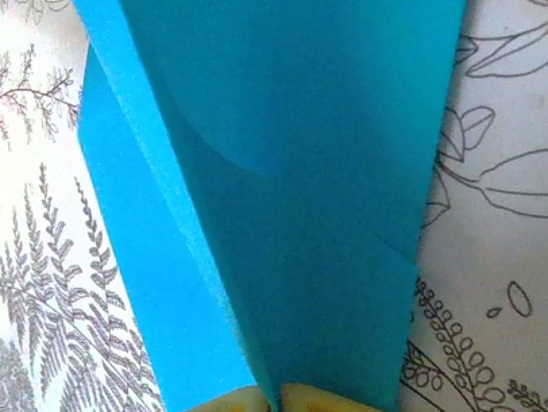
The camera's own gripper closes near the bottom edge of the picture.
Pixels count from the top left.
fingertips to the teal-blue paper at (292, 14) ... 0 cm to the right, 7 cm up, 1 cm forward
